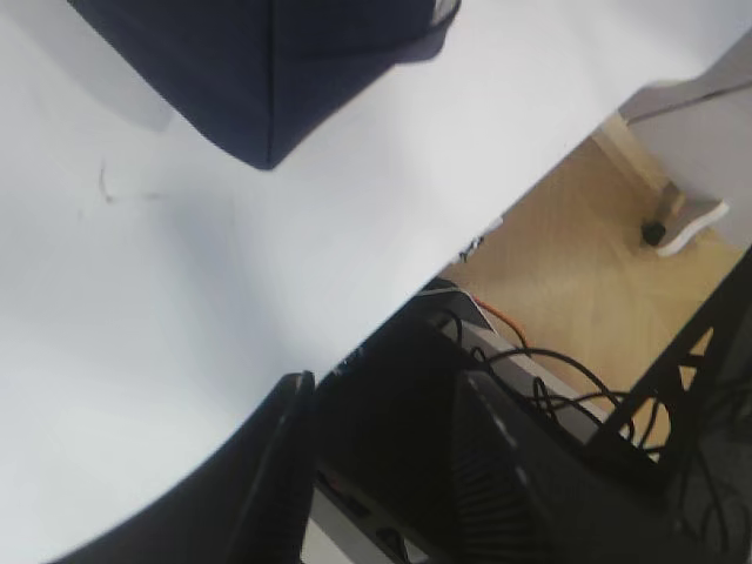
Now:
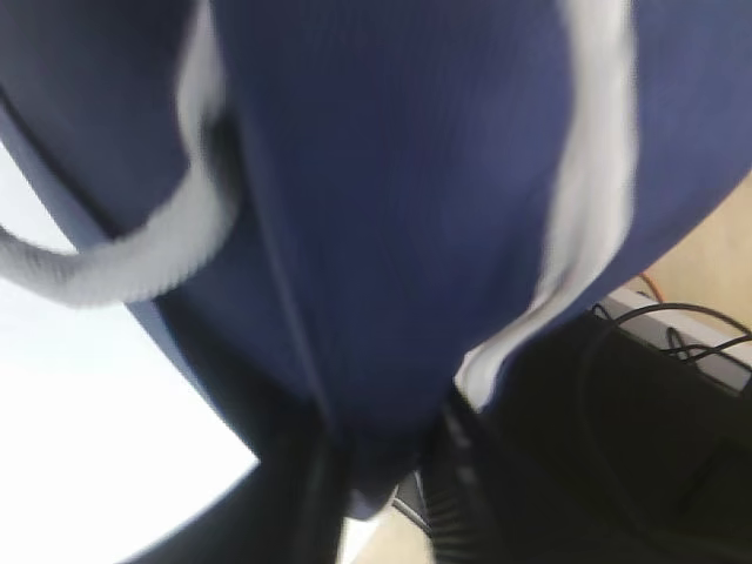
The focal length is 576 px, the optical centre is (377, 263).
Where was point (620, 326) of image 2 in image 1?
[493, 369]
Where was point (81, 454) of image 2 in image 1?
out of view
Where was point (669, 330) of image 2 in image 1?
[535, 380]
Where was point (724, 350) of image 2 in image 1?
[580, 403]
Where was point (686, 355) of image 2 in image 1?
[547, 404]
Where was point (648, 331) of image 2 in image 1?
[516, 378]
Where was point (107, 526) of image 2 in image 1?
out of view
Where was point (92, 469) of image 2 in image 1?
out of view
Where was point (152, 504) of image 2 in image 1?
[30, 446]
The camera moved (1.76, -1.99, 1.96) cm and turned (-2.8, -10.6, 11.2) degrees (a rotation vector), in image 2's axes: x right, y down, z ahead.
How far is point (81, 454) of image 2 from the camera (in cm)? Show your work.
Match in image 1: out of view, so can't triangulate
Depth ≈ 27.7 cm
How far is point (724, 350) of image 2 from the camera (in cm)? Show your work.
Match in image 1: (580, 403)
Lens distortion: small
Without the rotation = (580, 403) rotated by (2.8, 10.6, -11.2) degrees = (730, 329)
Parallax in y = 329 - 350 = -21 px
Pixels from centre = 329 - 263 = 66 px
Depth = (focal length * move down - pixels from centre * move ahead) / parallax = (576 * (-1.99) - 66 * 1.96) / (-21) = (-1146.24 - 129.36) / (-21) = -1275.6 / (-21) = 60.7 cm
